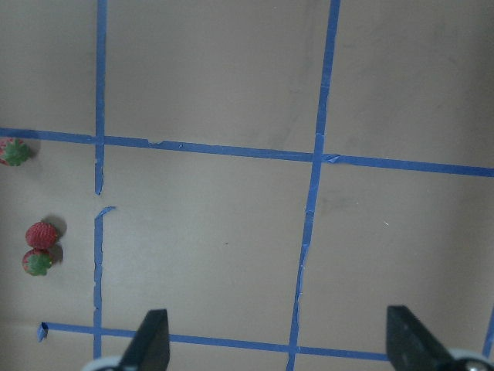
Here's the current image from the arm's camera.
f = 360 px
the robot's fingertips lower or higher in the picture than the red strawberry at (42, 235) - lower
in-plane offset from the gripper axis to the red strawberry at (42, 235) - left 0.25m, down 0.02m
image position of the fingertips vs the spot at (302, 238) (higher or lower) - lower
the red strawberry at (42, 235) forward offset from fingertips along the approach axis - 0.24m
